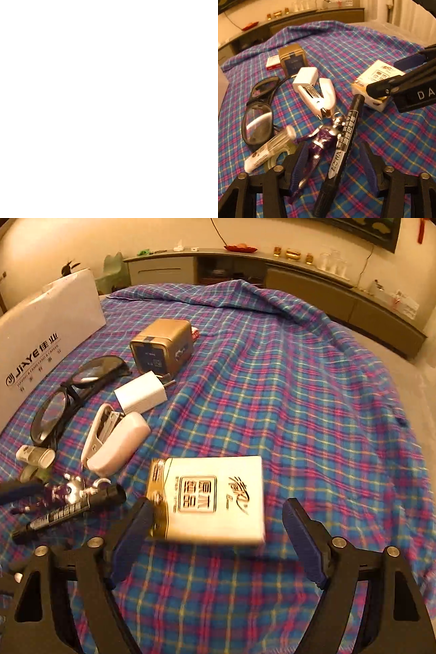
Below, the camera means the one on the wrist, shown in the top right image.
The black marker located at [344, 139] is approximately 1.3 centimetres in width.
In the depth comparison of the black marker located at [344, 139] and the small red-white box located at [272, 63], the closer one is the black marker.
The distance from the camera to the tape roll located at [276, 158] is 12.8 centimetres.
